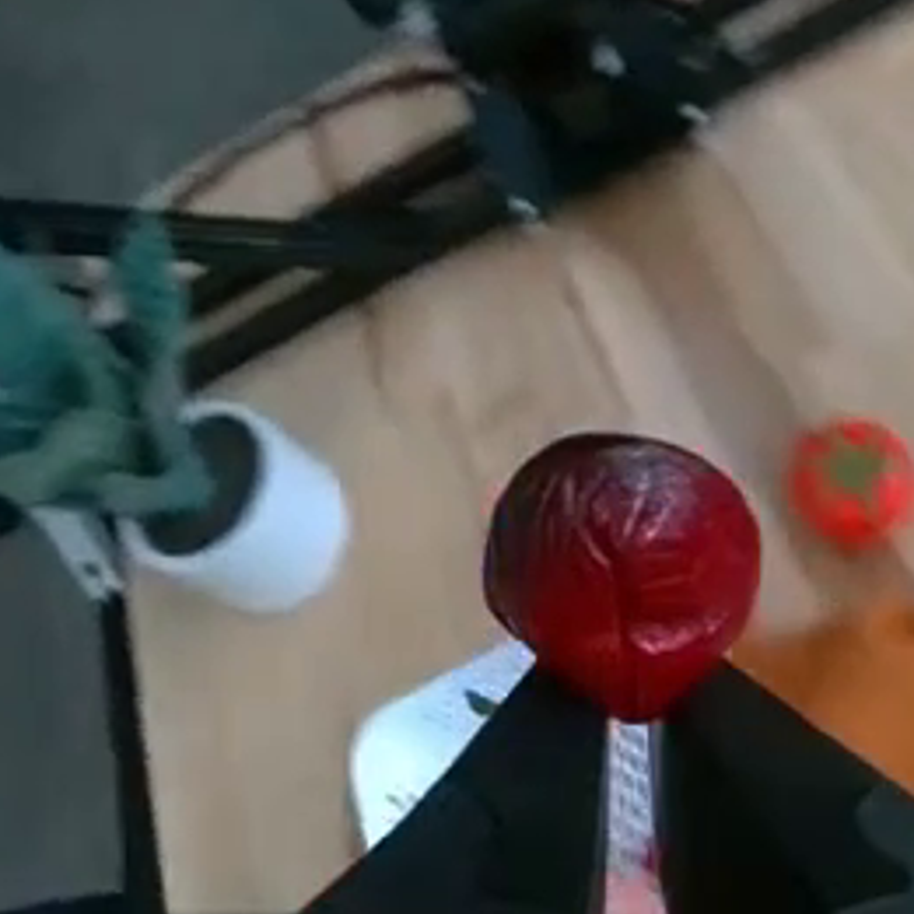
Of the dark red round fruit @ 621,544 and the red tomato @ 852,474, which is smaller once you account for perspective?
the dark red round fruit
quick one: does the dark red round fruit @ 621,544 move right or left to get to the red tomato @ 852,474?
right
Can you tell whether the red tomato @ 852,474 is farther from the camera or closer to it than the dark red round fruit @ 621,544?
farther
